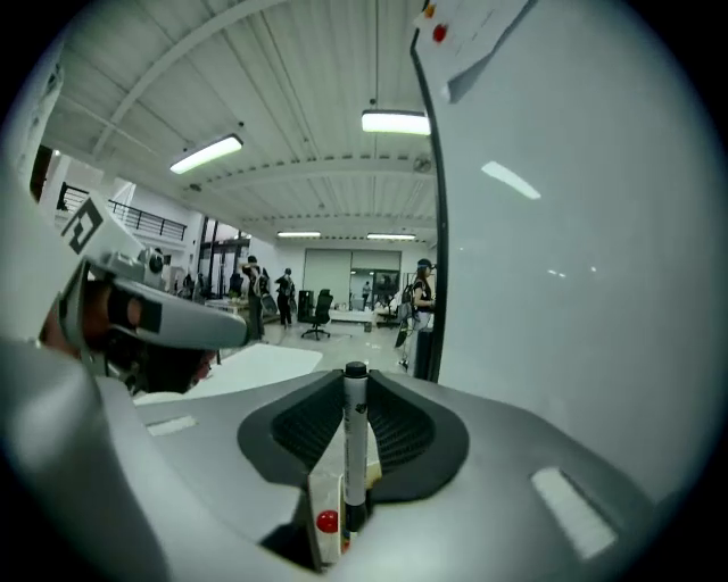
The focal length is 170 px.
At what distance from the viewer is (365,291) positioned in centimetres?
434.1

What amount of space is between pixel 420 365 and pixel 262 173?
2913 millimetres

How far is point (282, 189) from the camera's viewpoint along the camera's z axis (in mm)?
2562

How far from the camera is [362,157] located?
1.88 metres

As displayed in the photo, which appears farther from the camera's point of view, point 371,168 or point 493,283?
point 371,168

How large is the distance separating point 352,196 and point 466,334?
10.518 feet

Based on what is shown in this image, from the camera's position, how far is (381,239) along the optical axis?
411.5 cm

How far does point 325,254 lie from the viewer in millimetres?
4162

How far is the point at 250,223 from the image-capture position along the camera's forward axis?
11.851ft

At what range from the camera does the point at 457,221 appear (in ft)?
0.47

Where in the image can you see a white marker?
(355, 448)

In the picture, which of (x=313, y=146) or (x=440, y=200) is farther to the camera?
(x=313, y=146)

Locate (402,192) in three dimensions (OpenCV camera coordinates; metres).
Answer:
(0.698, -1.604, 2.645)

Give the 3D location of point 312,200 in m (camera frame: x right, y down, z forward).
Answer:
(-0.922, -1.653, 2.998)

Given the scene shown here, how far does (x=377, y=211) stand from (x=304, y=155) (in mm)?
1954

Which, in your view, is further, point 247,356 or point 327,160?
point 327,160

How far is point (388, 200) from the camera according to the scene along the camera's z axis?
2.96 m

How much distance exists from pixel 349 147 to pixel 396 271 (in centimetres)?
303.8
